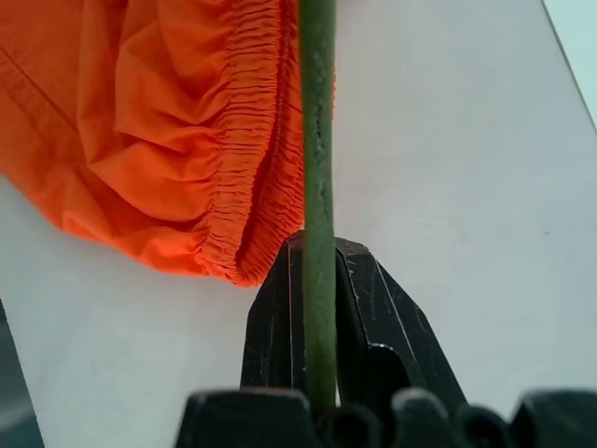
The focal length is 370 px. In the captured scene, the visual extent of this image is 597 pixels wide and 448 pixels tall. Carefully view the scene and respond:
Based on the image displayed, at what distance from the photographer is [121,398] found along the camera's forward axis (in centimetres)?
17.4

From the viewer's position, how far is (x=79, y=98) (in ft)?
0.495

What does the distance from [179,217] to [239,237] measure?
0.025 metres

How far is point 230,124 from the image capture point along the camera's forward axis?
123mm

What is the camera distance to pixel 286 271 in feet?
0.236

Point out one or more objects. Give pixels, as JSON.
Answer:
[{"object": "thin wire", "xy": [317, 168]}]

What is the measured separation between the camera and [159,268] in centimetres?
14.1

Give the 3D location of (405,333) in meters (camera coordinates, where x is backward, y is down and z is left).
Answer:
(-0.060, 0.018, -0.018)

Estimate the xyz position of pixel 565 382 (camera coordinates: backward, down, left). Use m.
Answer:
(-0.239, 0.104, -0.178)

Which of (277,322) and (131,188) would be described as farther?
(131,188)

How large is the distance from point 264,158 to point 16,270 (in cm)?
13.7

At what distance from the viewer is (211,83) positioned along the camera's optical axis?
0.124m

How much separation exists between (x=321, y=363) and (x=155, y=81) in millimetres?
112

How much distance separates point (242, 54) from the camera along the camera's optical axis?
0.401ft

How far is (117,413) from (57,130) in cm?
13.8

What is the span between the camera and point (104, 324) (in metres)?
0.176

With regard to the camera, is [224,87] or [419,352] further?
[224,87]

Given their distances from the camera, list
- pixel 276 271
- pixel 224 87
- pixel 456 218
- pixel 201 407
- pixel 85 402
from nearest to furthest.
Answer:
pixel 201 407 < pixel 276 271 < pixel 224 87 < pixel 85 402 < pixel 456 218
